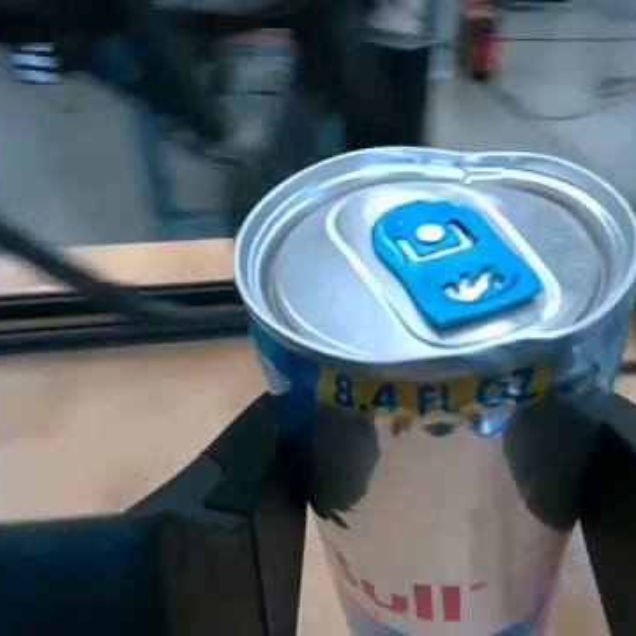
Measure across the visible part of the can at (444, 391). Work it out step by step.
Actual size ≈ 4.7 cm
Edge pixels: (272, 391), (608, 391)
Size in the image = 608 - 272 = 336 px
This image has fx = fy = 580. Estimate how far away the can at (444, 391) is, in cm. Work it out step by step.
Distance from the camera = focal length * actual size / size in the image = 580 * 4.7 / 336 = 8.1 cm
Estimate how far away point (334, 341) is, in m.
0.07
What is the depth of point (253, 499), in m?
0.07
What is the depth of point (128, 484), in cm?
44.8
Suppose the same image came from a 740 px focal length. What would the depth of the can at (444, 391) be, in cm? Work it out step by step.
Distance from the camera = focal length * actual size / size in the image = 740 * 4.7 / 336 = 10.4 cm
